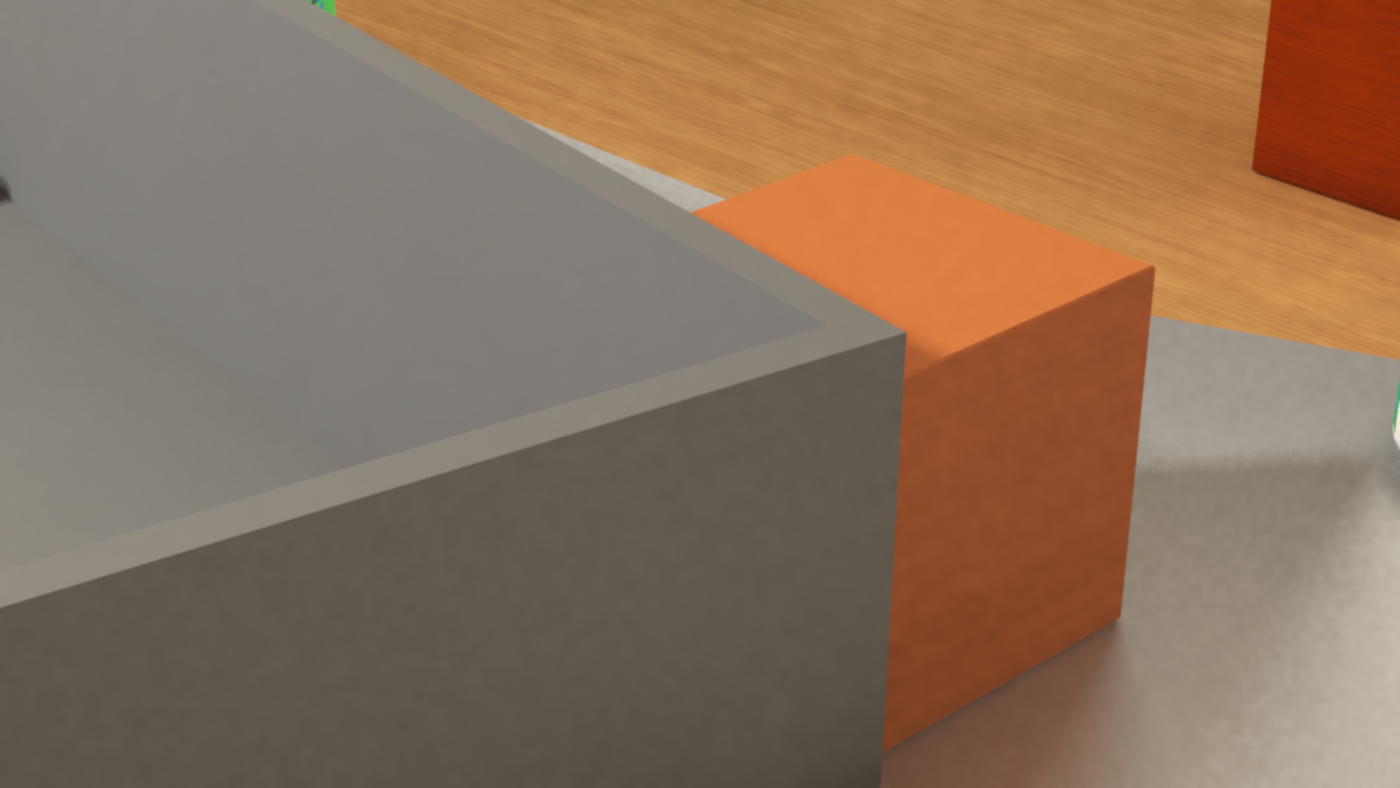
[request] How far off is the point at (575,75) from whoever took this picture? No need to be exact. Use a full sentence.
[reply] As far as I can tell, the point at (575,75) is 2.4 m from the camera.
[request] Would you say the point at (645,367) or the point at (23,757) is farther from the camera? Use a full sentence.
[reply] Of the point at (645,367) and the point at (23,757), the one sitting further away is the point at (645,367).
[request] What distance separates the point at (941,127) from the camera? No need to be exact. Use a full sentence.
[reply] The z-distance from the camera to the point at (941,127) is 2.3 m.
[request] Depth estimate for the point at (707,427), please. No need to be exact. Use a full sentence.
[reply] Looking through the camera, the point at (707,427) is about 0.3 m away.
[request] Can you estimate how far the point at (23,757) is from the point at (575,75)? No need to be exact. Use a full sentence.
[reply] The distance from the point at (575,75) to the point at (23,757) is 2.2 m.
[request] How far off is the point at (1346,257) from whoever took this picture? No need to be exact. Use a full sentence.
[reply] The estimated depth of the point at (1346,257) from the camera is 2.1 m.
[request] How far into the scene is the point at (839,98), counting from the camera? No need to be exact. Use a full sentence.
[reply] In camera coordinates, the point at (839,98) has a depth of 2.4 m.
